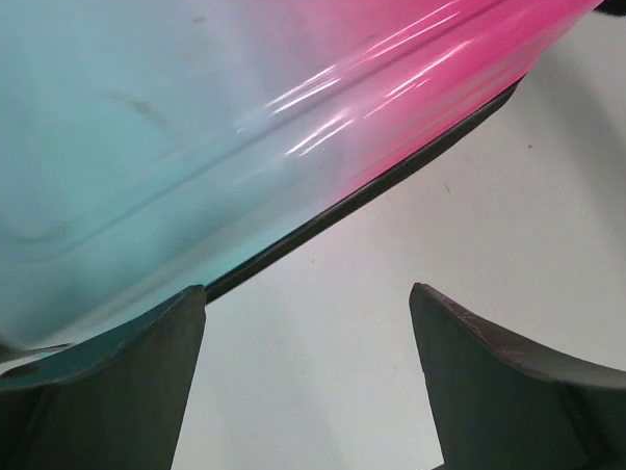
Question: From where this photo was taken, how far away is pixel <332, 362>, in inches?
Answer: 14.1

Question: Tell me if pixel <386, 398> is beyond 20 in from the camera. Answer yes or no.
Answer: No

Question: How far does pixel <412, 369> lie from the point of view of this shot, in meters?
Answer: 0.368

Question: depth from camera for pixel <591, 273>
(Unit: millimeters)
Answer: 408

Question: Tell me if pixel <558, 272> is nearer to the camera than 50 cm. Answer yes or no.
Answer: Yes

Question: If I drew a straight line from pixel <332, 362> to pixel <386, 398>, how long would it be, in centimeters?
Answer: 6.0

